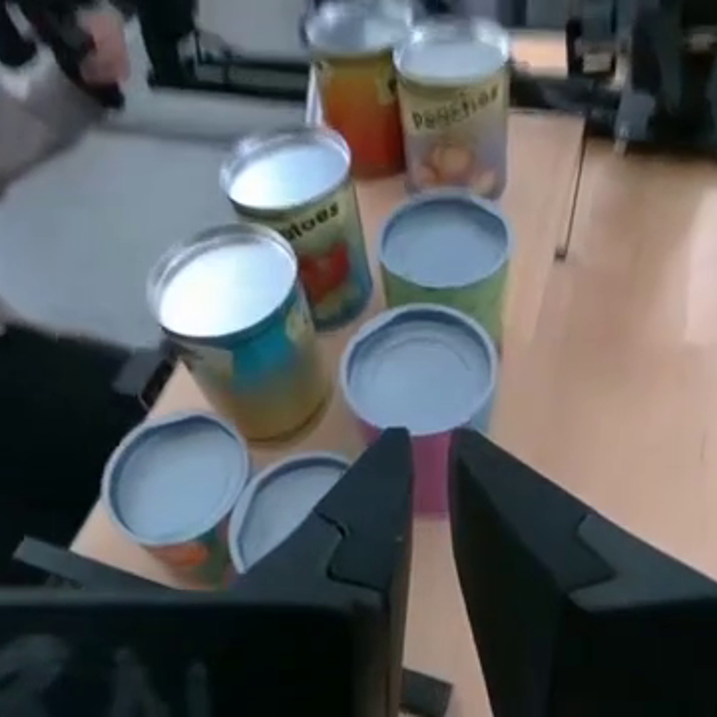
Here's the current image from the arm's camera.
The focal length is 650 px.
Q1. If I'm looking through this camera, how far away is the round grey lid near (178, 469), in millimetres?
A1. Close to 283 millimetres.

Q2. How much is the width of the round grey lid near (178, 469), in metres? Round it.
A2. About 0.06 metres across.

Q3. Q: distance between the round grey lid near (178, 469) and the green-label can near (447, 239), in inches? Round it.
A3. Just about 6 inches.

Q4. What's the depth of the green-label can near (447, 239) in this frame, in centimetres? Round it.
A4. It's roughly 31 centimetres from the lens.

